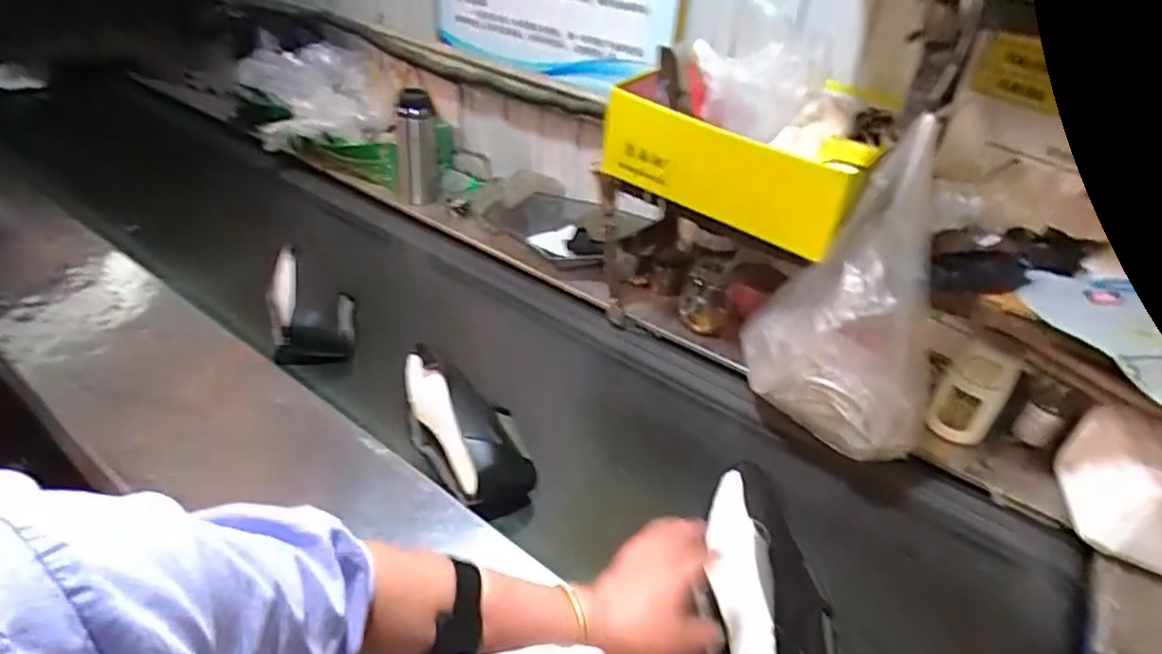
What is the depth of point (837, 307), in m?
0.712
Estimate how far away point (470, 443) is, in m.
0.789
